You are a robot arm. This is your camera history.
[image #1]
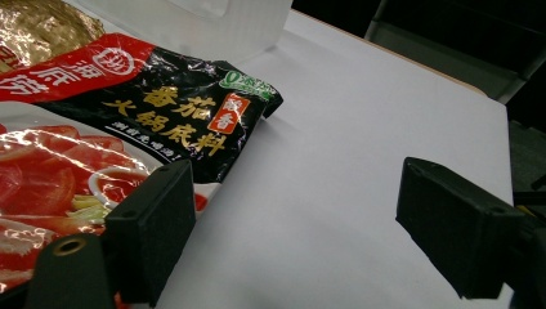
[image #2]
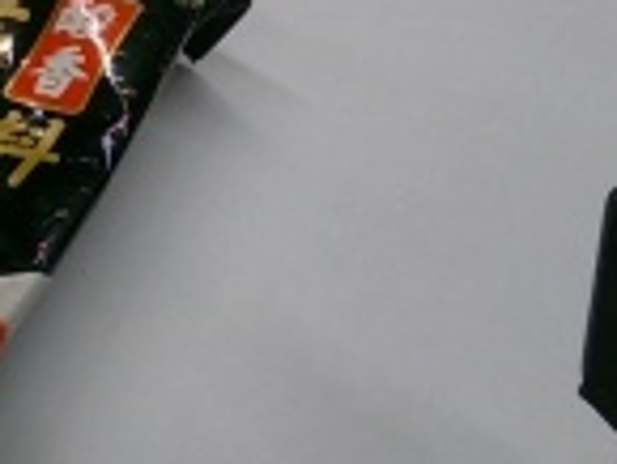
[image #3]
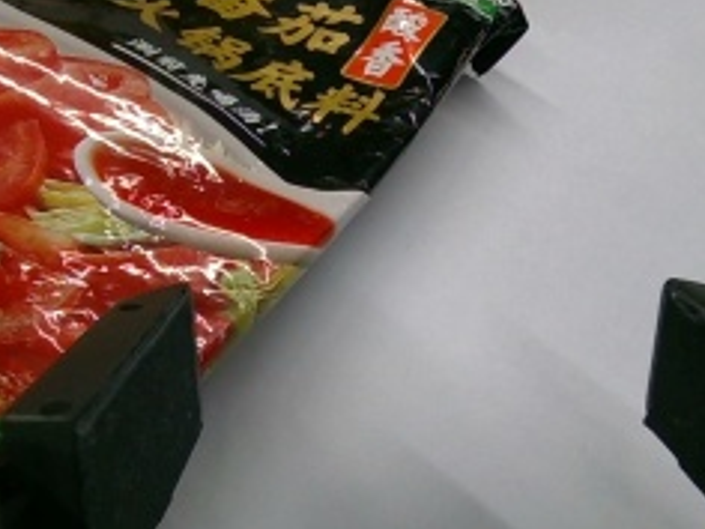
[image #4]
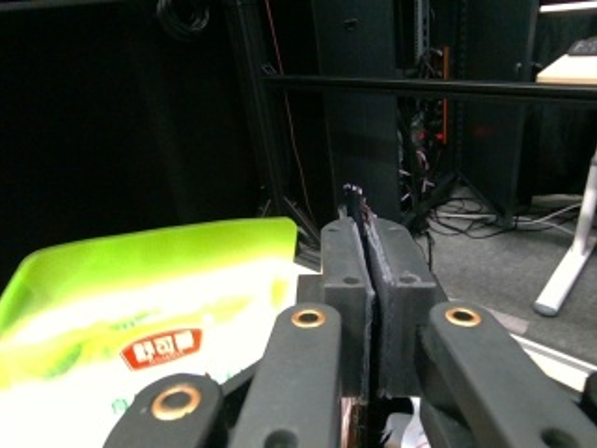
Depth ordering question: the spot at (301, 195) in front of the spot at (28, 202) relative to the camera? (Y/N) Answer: N
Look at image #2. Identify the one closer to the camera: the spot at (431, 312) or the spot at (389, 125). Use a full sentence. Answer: Between the spot at (431, 312) and the spot at (389, 125), the one more in the foreground is the spot at (431, 312).
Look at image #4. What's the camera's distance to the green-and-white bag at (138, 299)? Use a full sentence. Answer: The green-and-white bag at (138, 299) has a depth from the camera of 21.3 cm.
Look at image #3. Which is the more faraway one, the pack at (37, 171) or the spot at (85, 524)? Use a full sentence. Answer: Given the pack at (37, 171) and the spot at (85, 524), the farther one from the lens is the pack at (37, 171).
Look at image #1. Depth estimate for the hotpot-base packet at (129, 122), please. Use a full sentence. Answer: From where the picture was taken, the hotpot-base packet at (129, 122) is about 15.6 cm away.
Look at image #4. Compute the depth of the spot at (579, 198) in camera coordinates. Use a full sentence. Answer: The image puts the spot at (579, 198) at a depth of 170.4 cm.
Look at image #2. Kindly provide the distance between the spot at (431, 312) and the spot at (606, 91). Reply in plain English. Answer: Straight-line distance, the spot at (431, 312) to the spot at (606, 91): 11.1 cm.
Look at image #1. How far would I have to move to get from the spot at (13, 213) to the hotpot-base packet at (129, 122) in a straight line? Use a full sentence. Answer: Measured in 3D, the distance from the spot at (13, 213) to the hotpot-base packet at (129, 122) is 7.0 cm.
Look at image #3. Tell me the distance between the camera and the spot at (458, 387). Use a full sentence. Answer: Measured from the camera, the spot at (458, 387) is 13.9 cm away.
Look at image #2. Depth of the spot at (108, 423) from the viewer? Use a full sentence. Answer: The estimated depth of the spot at (108, 423) from the camera is 15.4 cm.
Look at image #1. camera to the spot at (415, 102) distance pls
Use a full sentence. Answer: The estimated depth of the spot at (415, 102) from the camera is 31.1 cm.
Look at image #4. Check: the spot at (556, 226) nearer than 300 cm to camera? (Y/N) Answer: Y
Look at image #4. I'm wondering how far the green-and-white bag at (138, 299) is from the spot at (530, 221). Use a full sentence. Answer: Going straight from the spot at (530, 221) to the green-and-white bag at (138, 299) covers 179.6 cm.
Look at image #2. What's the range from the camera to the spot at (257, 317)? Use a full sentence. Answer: The distance from the camera to the spot at (257, 317) is 17.9 cm.
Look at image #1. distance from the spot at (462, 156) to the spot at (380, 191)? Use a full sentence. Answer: The 3D distance between the spot at (462, 156) and the spot at (380, 191) comes to 11.3 cm.
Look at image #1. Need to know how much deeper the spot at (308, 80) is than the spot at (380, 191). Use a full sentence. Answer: Depth-wise, the spot at (308, 80) exceeds the spot at (380, 191) by 9.5 cm.
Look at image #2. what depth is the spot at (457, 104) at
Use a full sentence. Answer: Relative to the camera, the spot at (457, 104) sits at a depth of 24.6 cm.
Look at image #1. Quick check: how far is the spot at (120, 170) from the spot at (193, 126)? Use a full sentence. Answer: A string stretched from the spot at (120, 170) to the spot at (193, 126) would measure 5.4 cm.
